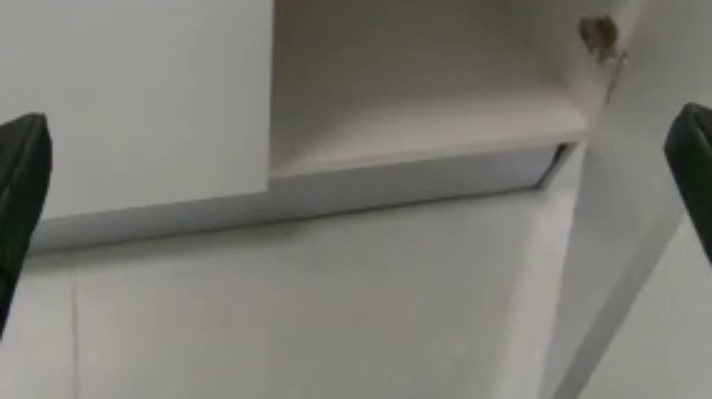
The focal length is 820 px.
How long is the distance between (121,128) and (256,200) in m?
0.19

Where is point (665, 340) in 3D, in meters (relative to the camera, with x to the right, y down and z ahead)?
(0.305, 0.141, 0.829)

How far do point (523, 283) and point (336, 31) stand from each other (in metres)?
0.35

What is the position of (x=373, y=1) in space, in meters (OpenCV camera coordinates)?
(0.017, -0.235, 0.971)

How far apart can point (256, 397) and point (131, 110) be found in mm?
279

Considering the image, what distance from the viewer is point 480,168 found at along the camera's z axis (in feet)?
2.97

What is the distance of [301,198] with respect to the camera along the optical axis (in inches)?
33.95

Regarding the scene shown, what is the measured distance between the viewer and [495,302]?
835mm

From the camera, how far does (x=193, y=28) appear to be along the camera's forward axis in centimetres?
64.1

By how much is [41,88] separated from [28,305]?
0.791ft

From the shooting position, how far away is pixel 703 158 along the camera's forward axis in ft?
0.38

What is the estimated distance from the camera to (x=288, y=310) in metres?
0.80

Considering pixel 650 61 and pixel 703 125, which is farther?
pixel 650 61

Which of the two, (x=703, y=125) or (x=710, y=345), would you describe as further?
(x=710, y=345)

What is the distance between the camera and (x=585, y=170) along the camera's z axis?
90.3 centimetres

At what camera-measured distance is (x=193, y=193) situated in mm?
756

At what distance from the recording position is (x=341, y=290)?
2.694 ft

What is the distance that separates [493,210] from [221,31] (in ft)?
1.32

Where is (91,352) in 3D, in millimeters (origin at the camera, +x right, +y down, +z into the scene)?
(-249, 144, 743)

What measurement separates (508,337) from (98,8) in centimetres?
48.8
